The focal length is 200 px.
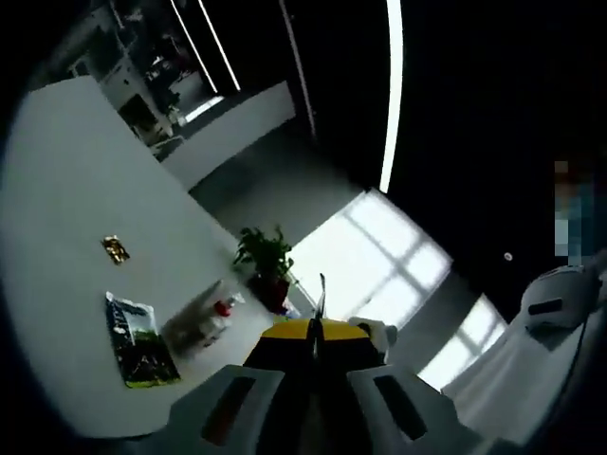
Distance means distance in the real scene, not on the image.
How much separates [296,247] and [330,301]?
89.2 centimetres

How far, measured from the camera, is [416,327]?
200.3 centimetres

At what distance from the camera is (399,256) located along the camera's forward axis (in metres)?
2.481

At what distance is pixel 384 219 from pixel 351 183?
80.0cm

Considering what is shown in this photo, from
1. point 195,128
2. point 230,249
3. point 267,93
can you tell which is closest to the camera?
point 230,249

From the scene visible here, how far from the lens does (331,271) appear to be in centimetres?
258.0

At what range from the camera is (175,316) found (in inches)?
11.19

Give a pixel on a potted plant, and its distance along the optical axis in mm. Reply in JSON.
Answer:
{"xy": [265, 263], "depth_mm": 1086}

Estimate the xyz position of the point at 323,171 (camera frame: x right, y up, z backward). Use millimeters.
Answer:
(275, 943, -3283)

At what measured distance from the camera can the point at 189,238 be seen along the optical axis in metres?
0.736

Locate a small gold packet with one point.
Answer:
[116, 248]

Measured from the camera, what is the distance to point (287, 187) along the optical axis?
126.95 inches

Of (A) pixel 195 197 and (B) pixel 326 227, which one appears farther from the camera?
(A) pixel 195 197

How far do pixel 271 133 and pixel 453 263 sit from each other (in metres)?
4.134

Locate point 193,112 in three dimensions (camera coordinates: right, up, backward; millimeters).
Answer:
(-3162, 3171, -4211)

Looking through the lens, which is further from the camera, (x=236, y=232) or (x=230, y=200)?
(x=230, y=200)

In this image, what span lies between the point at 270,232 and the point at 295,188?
83.8 centimetres

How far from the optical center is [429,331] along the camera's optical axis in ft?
6.349

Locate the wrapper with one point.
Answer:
[321,292]

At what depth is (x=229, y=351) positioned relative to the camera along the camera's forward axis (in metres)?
0.436
